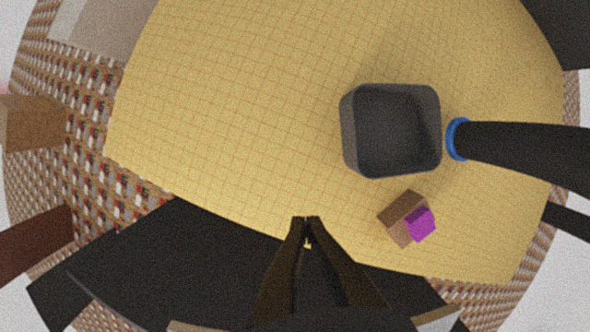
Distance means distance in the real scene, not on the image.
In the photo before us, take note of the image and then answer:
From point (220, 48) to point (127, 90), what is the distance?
21.0 cm

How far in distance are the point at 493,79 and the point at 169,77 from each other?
71.2 cm

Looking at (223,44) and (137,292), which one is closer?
(223,44)

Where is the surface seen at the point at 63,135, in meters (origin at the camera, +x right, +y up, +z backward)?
(-1.883, 0.251, -0.950)

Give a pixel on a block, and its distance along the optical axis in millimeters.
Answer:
(420, 223), 280 millimeters

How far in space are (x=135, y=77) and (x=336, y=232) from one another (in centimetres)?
48.6

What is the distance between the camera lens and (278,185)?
0.343 meters

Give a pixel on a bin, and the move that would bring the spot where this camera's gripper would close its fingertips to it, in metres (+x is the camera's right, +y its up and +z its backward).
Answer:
(391, 129), offset (0.156, 0.108, -0.174)

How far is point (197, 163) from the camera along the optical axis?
0.333 meters

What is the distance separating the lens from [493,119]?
0.337 metres

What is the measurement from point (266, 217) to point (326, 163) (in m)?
0.135

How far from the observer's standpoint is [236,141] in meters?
0.330

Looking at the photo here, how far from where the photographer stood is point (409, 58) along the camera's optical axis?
0.315 meters

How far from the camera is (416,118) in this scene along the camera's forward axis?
1.082 feet

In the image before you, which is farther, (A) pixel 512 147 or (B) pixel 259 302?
(A) pixel 512 147

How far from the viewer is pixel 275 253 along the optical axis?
770 millimetres

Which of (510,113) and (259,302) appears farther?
(510,113)

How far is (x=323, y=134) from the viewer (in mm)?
333

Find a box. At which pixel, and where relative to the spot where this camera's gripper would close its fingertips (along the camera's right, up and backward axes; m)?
(398, 214), offset (0.163, -0.034, -0.156)

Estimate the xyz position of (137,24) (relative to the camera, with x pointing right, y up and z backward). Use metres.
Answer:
(-0.920, 0.829, -0.793)
